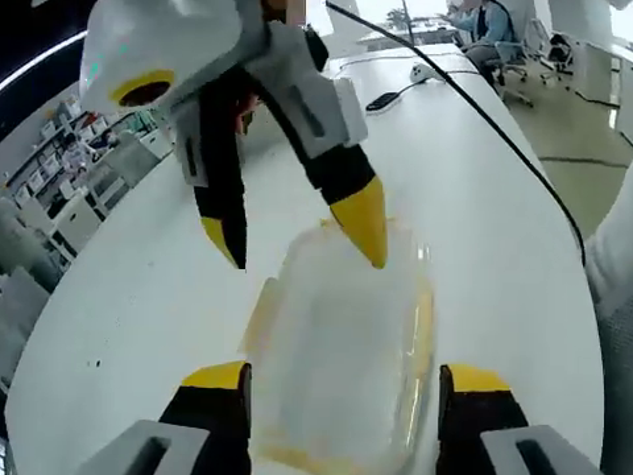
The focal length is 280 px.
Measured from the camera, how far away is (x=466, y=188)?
312mm

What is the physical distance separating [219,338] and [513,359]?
0.280 metres

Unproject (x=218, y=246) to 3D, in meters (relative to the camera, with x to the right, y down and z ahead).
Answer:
(-0.073, 0.006, 0.197)

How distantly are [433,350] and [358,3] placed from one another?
171.15 inches

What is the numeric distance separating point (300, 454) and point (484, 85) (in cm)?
83.4

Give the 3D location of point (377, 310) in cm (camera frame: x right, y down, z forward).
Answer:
(5.4, 6.6, 23.9)

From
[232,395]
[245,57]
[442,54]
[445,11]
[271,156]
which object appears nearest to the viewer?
[232,395]

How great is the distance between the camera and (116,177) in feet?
7.287

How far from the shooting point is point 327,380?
0.681 ft

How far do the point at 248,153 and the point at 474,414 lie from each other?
0.666 m

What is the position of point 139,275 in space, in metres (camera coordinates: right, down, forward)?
(-0.326, 0.067, 0.433)

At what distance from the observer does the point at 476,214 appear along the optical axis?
10.86 inches

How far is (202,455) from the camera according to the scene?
0.048 m

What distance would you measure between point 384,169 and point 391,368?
0.291 m

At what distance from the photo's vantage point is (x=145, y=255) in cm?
47.3

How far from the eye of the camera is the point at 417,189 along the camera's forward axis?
34.1cm

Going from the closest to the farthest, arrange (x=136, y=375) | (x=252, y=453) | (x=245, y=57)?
(x=245, y=57)
(x=252, y=453)
(x=136, y=375)

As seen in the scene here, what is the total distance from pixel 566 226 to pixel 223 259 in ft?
1.421

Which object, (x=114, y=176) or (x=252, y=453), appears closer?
(x=252, y=453)

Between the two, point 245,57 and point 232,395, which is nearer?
point 232,395

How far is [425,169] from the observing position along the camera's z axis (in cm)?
36.6

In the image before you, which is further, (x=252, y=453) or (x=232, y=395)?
(x=252, y=453)

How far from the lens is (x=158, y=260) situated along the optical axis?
437 mm
